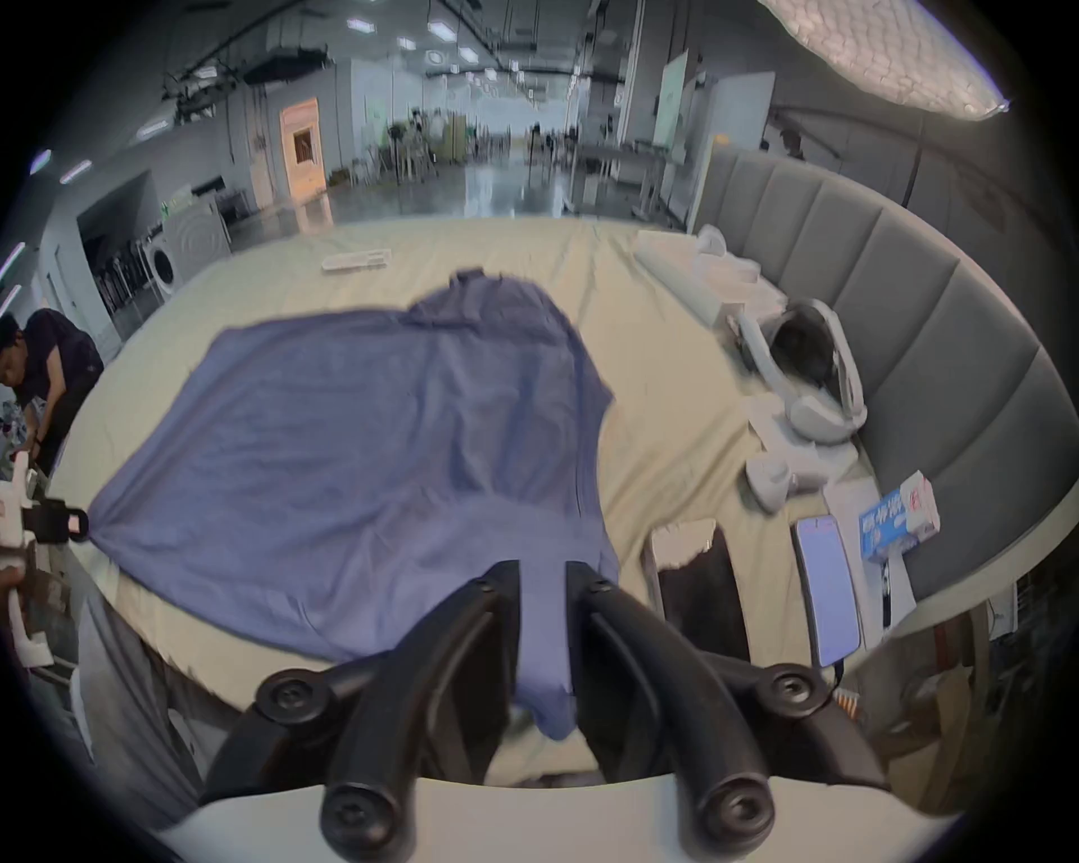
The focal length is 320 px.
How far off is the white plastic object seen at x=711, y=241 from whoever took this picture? In this image, the depth of the white plastic object seen at x=711, y=241 is roughly 46.7 centimetres.
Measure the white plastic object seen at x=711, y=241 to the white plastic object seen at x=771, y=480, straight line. The white plastic object seen at x=711, y=241 and the white plastic object seen at x=771, y=480 sit about 45.1 centimetres from each other.
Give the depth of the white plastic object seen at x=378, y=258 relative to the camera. From the lens, the white plastic object seen at x=378, y=258 is about 56.2 centimetres away.
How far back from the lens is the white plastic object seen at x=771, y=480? The picture puts the white plastic object seen at x=771, y=480 at a depth of 27.2 centimetres.
